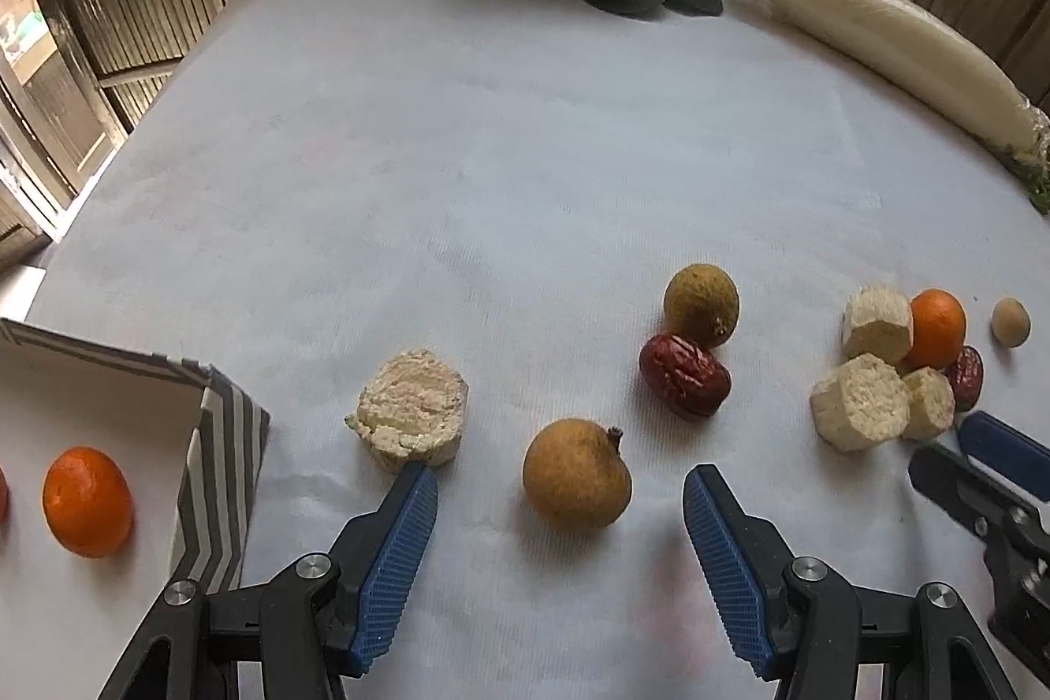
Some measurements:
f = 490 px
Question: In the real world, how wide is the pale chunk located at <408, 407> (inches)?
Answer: 1.1 in

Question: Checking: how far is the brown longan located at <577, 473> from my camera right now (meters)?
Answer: 0.105 m

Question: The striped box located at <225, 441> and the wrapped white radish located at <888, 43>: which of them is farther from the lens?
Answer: the wrapped white radish

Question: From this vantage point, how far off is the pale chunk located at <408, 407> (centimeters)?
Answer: 11.6 cm

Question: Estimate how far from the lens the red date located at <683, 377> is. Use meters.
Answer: 0.127 m

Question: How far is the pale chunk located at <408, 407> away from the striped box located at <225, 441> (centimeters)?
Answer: 4.9 cm

